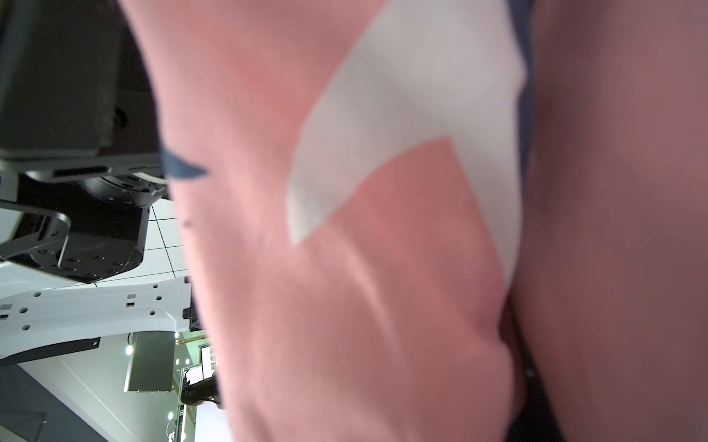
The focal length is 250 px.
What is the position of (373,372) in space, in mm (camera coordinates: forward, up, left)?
(55, -31, -6)

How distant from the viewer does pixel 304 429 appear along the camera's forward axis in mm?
57

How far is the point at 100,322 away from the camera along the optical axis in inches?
11.94

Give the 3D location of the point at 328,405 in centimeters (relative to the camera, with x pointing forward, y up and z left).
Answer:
(5.5, -3.8, 0.4)

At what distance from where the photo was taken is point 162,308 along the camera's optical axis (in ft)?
1.04

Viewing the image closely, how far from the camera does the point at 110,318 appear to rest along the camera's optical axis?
304 mm

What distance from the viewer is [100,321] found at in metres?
0.30

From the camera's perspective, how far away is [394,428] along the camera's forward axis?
5.4cm

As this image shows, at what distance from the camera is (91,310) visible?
0.29 metres

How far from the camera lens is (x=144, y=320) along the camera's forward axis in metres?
0.32

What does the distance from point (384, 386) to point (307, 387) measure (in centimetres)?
1.7

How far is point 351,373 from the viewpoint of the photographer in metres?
0.06

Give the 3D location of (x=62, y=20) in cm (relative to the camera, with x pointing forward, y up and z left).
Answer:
(5.2, 3.9, 6.0)
